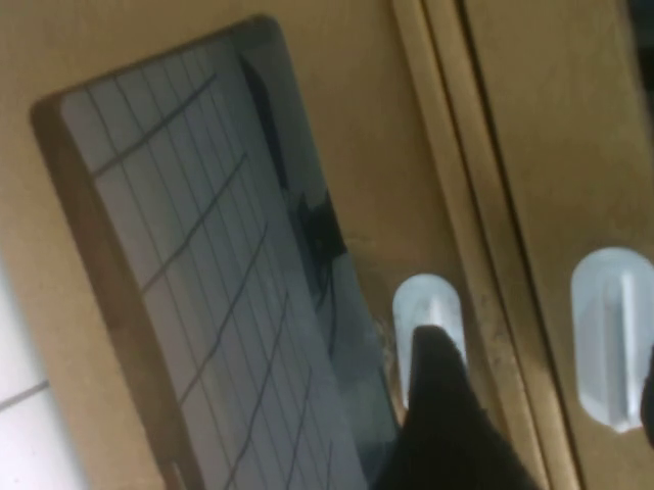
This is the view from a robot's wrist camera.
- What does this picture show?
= It shows a close, tilted view of tan cabinet-like doors with pale oval handles, one of them with a glossy panel, and dark gripper fingers at the edge.
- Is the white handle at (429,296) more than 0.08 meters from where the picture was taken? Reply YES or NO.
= YES
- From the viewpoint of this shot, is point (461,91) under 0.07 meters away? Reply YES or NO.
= NO
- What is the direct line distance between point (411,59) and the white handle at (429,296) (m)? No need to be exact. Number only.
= 0.05
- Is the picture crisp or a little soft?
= A little soft and blurry
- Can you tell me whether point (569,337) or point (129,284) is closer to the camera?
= point (569,337)
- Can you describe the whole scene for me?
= Two tan, wood-coloured panels that look like cabinet doors meet along a seam, each with a pale oval handle near it. The left one holds a glossy glass-like panel reflecting a grid of white tiles, and more white tiles are visible at the lower left. Dark, out-of-focus gripper fingers reach in from the bottom and right edges.
